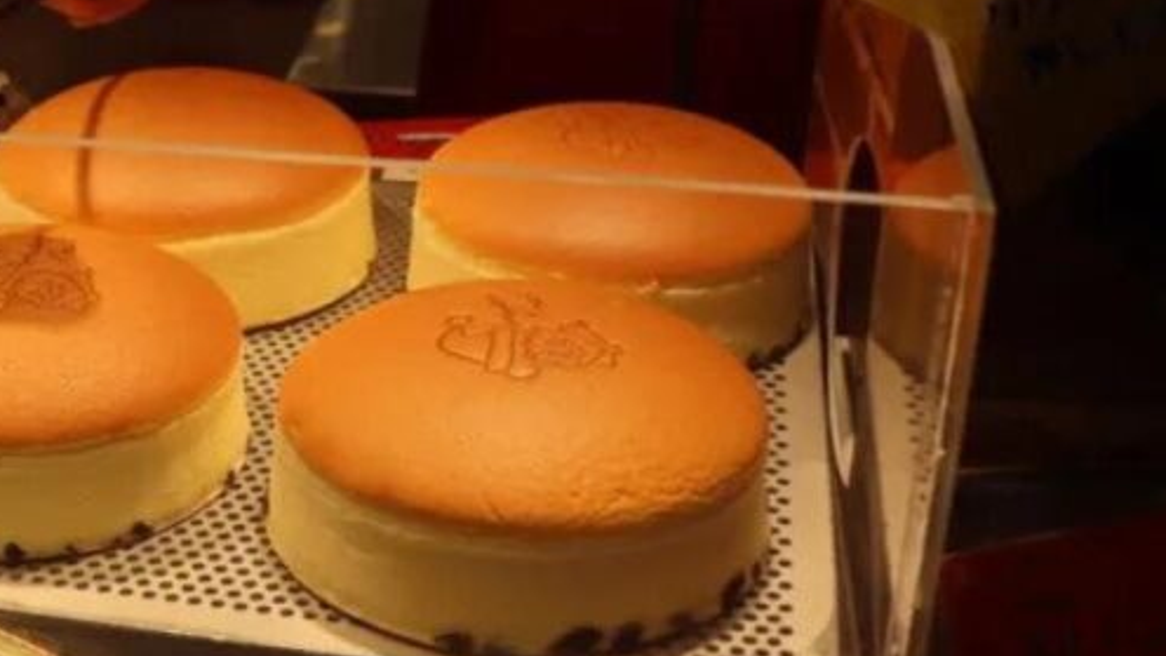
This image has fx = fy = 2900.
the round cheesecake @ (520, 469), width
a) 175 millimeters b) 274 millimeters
a
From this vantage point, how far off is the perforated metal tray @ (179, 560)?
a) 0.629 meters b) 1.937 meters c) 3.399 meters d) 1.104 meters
d
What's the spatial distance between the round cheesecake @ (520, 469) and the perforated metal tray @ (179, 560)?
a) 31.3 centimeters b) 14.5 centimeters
b
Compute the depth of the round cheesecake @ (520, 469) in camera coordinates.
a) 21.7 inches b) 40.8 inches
b
